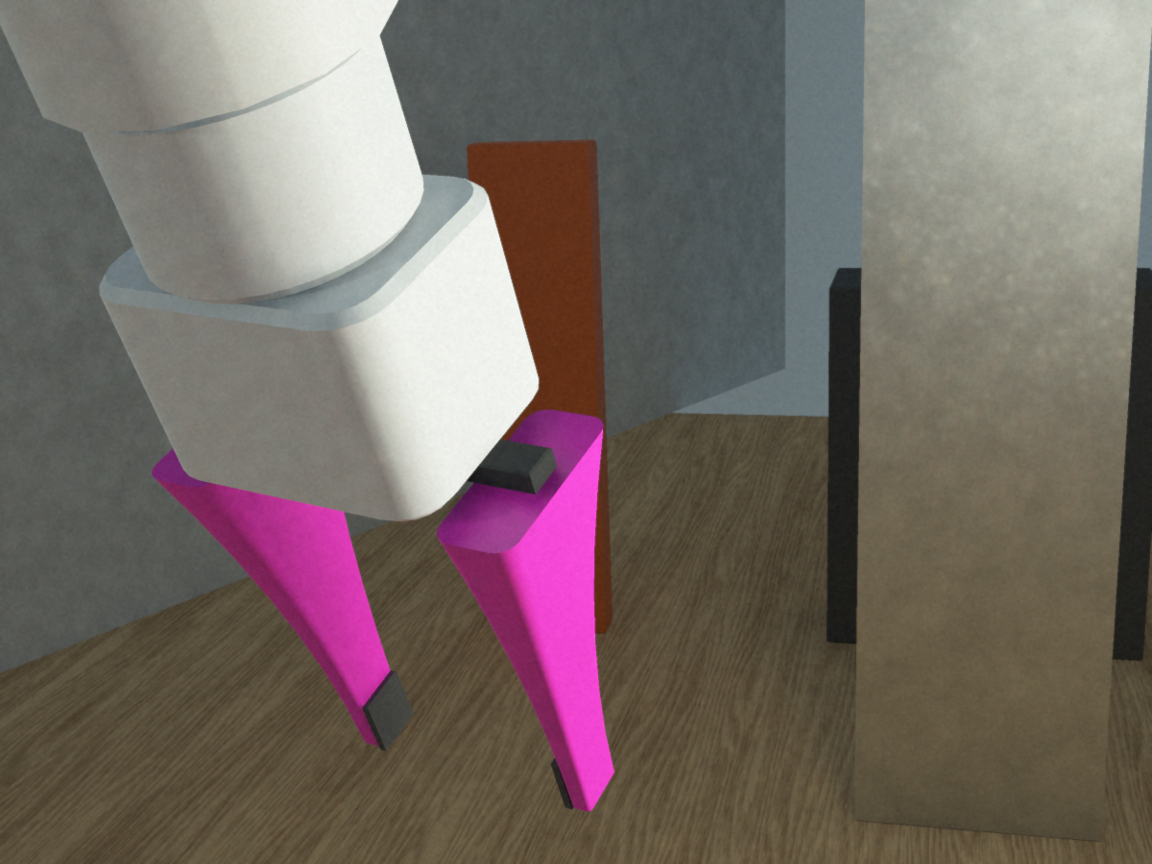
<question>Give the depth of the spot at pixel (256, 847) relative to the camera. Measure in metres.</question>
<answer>2.11 meters.</answer>
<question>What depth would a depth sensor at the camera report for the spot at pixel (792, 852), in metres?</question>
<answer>2.04 meters.</answer>
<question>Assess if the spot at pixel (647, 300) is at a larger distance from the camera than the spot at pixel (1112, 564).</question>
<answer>Yes.</answer>
